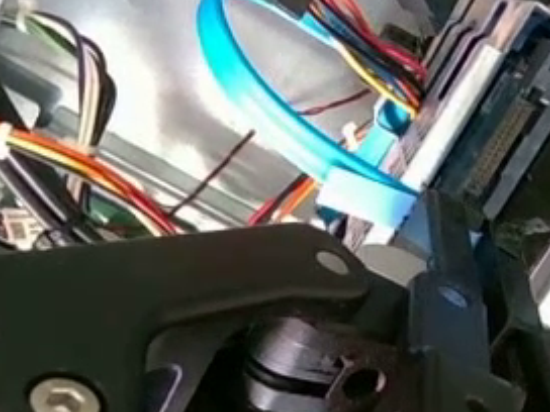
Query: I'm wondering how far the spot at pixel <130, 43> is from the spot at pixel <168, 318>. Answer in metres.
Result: 0.241 m
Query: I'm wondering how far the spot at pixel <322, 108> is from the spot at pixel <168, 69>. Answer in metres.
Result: 0.059 m
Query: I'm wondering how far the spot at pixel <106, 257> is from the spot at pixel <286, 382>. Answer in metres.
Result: 0.032 m
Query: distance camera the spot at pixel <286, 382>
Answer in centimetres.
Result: 11.1 cm
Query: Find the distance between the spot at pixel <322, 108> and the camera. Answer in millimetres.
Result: 308 mm
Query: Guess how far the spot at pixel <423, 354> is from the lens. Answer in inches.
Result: 3.8 in
